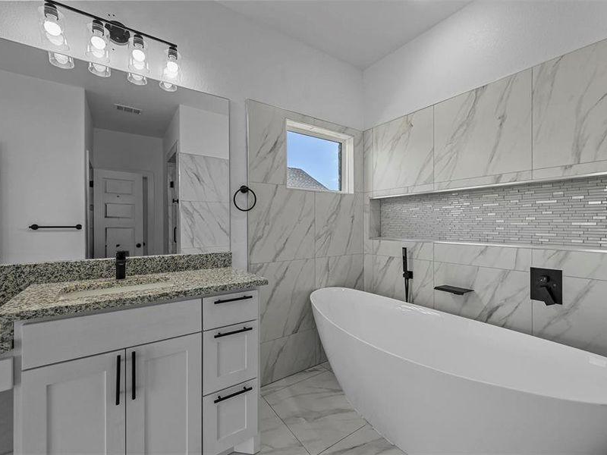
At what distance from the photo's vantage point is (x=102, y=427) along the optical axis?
3.97 feet

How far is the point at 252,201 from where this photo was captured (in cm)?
224

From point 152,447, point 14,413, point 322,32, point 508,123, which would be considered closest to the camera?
point 14,413

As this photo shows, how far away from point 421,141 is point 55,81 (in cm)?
247

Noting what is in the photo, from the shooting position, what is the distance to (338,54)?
8.94ft

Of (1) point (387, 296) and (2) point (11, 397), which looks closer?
(2) point (11, 397)

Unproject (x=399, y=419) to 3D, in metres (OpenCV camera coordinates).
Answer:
(0.51, 1.02, 1.54)

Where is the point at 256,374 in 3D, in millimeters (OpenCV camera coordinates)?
(-259, 823, 1622)

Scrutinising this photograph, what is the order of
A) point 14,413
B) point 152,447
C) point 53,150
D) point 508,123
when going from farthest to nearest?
1. point 508,123
2. point 53,150
3. point 152,447
4. point 14,413

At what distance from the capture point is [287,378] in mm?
2439

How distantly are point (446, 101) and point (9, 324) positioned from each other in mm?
2804

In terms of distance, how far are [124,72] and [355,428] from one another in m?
2.59

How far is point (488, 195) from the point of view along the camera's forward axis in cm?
216

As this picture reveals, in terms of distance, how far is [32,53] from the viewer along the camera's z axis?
153cm

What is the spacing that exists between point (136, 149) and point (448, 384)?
2125mm

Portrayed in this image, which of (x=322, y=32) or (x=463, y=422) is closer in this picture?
(x=463, y=422)

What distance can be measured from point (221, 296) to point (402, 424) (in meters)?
1.17

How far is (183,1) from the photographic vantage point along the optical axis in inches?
77.5

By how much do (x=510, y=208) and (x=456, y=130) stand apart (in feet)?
2.27

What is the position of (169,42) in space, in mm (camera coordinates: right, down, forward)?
(-871, -1203, 1903)

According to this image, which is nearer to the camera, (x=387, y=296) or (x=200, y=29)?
(x=200, y=29)

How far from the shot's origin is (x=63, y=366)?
1137 mm

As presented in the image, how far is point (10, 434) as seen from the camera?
1.49m
